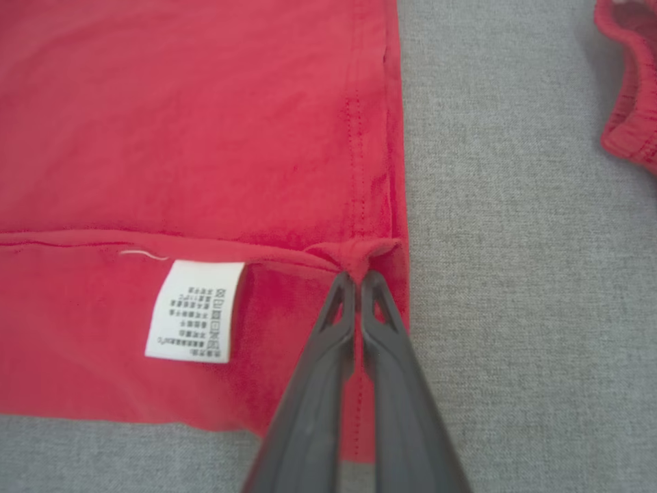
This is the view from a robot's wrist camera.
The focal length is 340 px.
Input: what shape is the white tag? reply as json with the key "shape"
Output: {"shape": "rectangular"}
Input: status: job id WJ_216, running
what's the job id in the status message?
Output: WJ_216
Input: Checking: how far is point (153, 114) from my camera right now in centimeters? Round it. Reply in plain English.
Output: About 17 cm.
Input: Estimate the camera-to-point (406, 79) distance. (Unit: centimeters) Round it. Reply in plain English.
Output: Depth: 16 cm.
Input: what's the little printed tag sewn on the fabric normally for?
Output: giving washing and care instructions
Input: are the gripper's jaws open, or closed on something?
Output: they're closed, pinching a bit of the cloth.
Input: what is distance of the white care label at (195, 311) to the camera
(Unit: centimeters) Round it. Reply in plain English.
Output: Somewhere near 11 cm.
